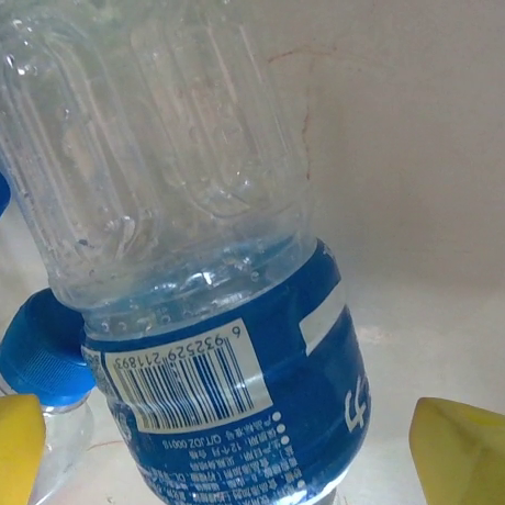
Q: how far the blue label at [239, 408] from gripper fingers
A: It measures 1.6cm.
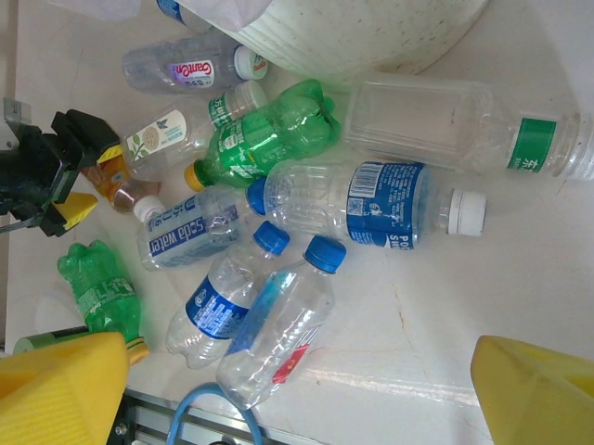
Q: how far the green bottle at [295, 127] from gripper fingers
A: It measures 22.9cm.
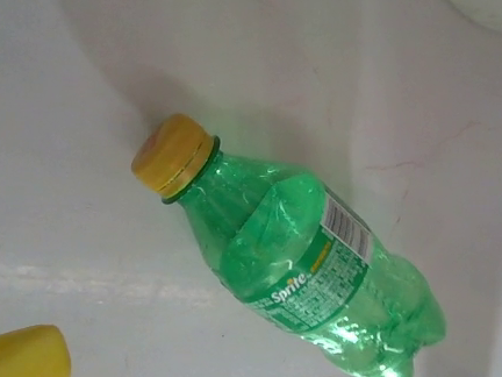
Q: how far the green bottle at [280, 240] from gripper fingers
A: It measures 7.5cm.
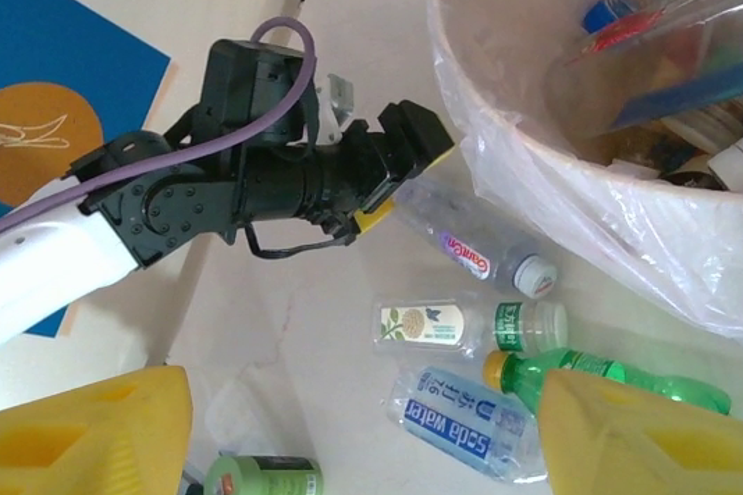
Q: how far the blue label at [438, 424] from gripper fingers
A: It measures 36.1cm.
